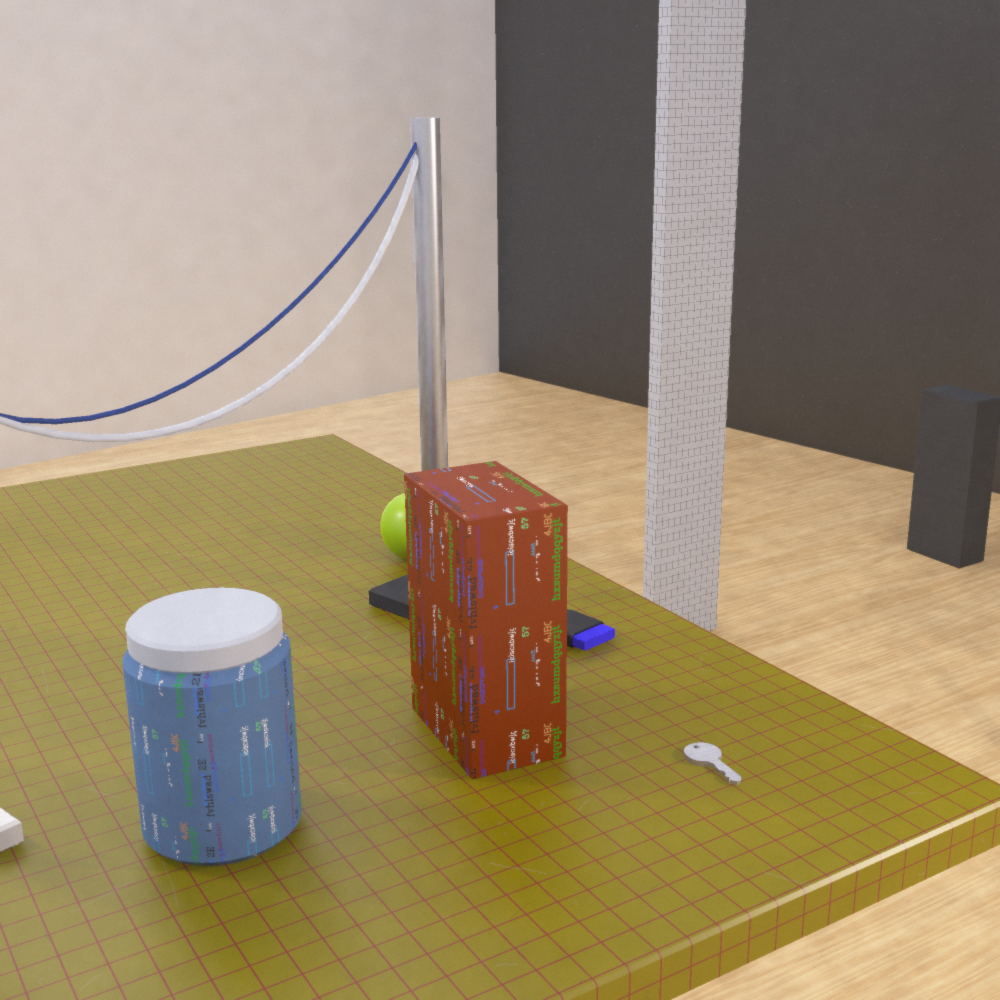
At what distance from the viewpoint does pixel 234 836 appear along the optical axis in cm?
64.2

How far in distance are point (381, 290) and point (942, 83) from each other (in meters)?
1.932

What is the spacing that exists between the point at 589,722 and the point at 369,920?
229 mm

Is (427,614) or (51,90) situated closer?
(427,614)

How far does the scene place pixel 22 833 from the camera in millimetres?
669

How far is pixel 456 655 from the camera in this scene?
2.368 ft

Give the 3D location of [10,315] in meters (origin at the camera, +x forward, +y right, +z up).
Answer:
(3.525, -1.368, 0.516)

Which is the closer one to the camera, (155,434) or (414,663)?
(155,434)

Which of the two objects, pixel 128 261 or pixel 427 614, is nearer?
pixel 427 614

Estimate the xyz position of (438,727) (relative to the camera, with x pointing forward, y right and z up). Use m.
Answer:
(0.769, -0.037, -0.139)

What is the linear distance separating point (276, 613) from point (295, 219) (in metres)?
3.568

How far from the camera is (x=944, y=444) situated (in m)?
2.769

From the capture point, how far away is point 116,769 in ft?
2.440

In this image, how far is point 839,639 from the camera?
2452 mm

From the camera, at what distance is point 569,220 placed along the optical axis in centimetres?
430.0

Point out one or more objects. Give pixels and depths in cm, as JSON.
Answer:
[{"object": "key", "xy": [711, 759], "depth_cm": 74.1}]

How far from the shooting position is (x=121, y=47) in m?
3.553

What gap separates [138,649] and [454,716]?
0.655ft
